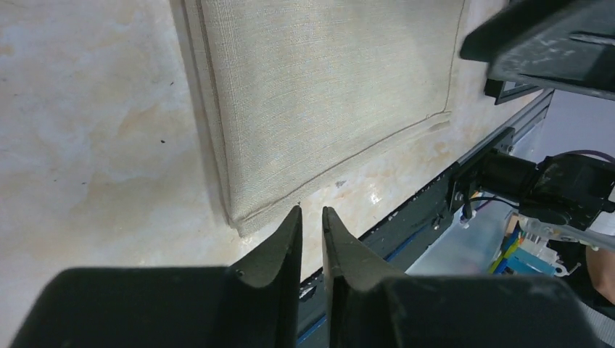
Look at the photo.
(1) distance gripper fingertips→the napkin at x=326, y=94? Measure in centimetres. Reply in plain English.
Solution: Straight-line range from the fingertips to the napkin at x=326, y=94: 9.4 centimeters.
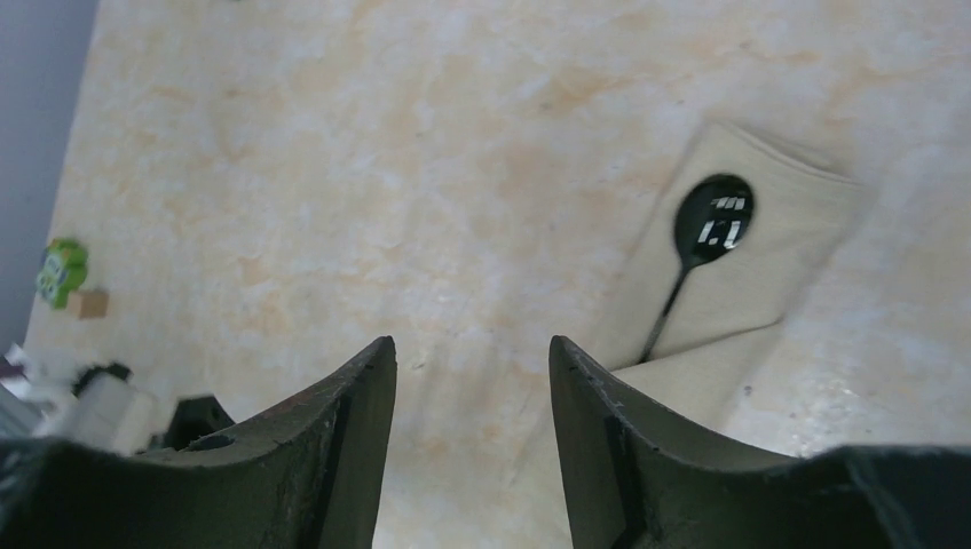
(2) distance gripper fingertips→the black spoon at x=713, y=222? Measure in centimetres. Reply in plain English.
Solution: Straight-line range from the fingertips to the black spoon at x=713, y=222: 19.3 centimeters.
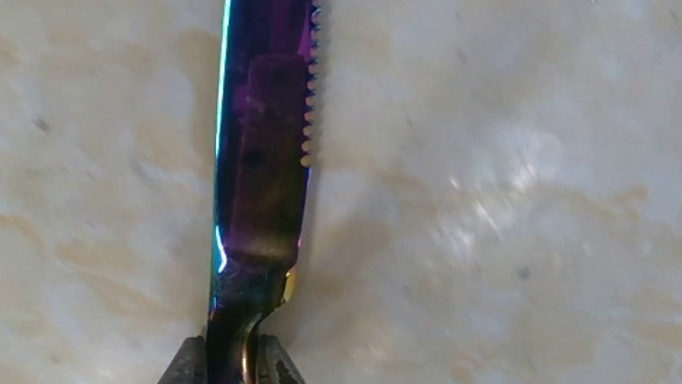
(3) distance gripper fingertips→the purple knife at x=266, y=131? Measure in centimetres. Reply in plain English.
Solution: Straight-line range from the fingertips to the purple knife at x=266, y=131: 5.5 centimeters.
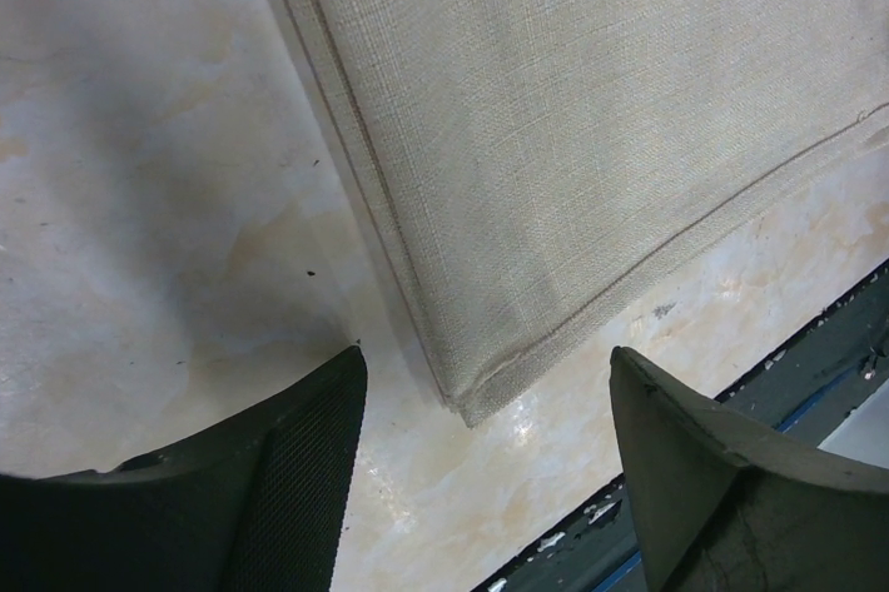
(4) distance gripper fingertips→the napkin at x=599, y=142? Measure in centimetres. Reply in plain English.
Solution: Straight-line range from the fingertips to the napkin at x=599, y=142: 7.6 centimeters.
